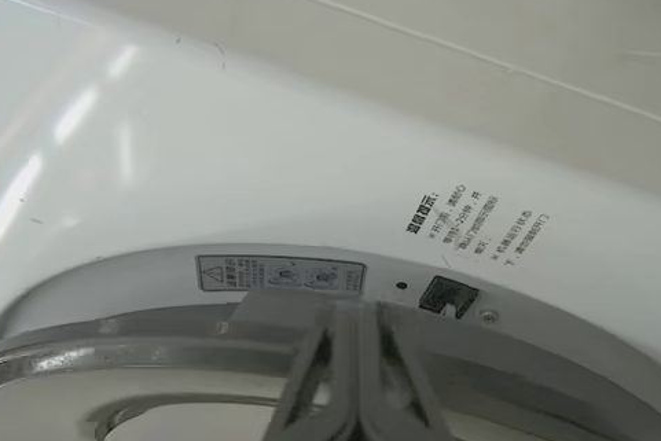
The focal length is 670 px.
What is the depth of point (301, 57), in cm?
21.5
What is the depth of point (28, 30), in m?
0.22
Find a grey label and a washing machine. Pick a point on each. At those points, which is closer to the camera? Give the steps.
Grey label: at (230, 272), depth: about 26.8 cm
Washing machine: at (187, 36), depth: about 21.1 cm
Depths: 21.1 < 26.8
Closer: washing machine
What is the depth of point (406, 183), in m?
0.23
